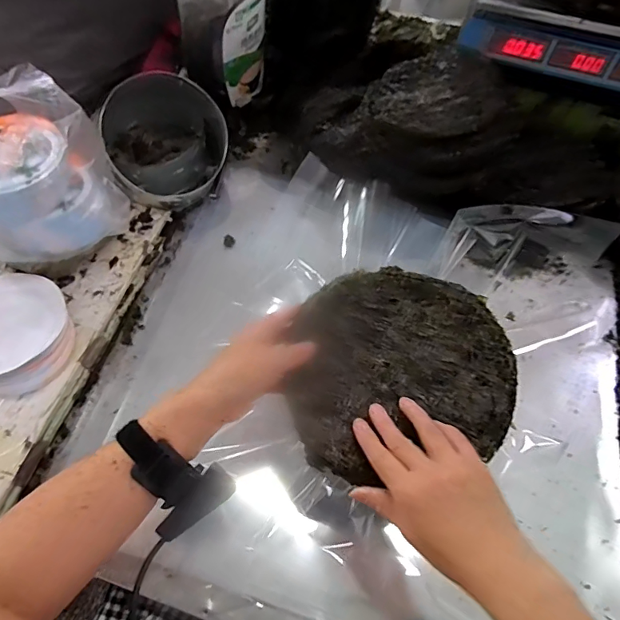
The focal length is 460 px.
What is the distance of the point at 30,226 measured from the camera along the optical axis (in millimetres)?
518

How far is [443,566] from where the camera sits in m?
0.317

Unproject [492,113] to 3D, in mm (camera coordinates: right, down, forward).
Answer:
(234, -256, 652)

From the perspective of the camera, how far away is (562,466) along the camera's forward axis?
0.531 metres

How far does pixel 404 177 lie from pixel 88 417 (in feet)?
1.727

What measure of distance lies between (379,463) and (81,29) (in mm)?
922

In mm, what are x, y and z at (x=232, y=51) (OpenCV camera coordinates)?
(-127, -407, 745)

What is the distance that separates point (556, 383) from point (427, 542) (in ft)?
1.193

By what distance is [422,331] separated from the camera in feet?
1.457

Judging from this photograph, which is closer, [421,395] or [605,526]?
[421,395]

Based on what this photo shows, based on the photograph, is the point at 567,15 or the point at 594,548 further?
the point at 567,15

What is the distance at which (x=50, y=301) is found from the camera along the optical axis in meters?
0.534

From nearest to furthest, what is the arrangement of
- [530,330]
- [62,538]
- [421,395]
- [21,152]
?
[62,538]
[421,395]
[21,152]
[530,330]

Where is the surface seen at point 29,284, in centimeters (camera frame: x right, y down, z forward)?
(-35.5, -3.1, 54.2)

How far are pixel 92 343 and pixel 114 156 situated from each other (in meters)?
0.378

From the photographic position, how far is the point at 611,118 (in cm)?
81.7

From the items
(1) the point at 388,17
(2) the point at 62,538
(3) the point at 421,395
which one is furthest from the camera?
(1) the point at 388,17

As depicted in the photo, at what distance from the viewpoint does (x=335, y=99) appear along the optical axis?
0.756 metres

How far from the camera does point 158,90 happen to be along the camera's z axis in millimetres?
795

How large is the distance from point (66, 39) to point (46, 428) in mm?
753

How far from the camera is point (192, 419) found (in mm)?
352

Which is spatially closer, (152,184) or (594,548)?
(594,548)

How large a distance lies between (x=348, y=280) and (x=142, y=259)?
0.314 m
